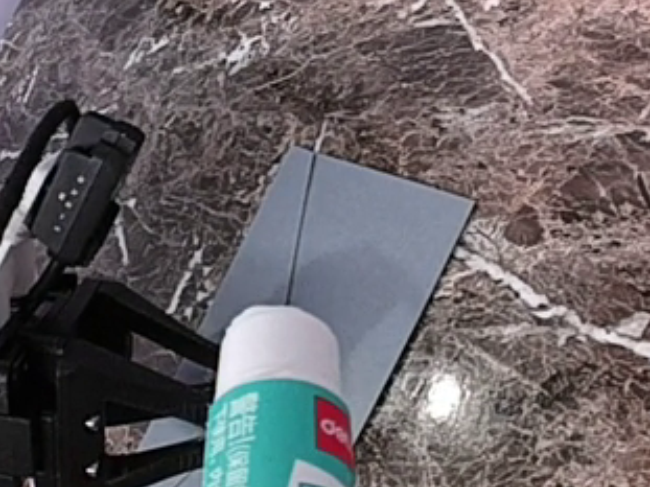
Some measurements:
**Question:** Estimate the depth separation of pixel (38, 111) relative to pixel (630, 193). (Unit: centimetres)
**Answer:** 29.9cm

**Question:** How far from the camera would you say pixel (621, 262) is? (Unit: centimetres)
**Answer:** 24.2cm

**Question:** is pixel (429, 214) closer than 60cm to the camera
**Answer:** yep

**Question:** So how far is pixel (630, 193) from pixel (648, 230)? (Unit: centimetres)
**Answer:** 1.7cm

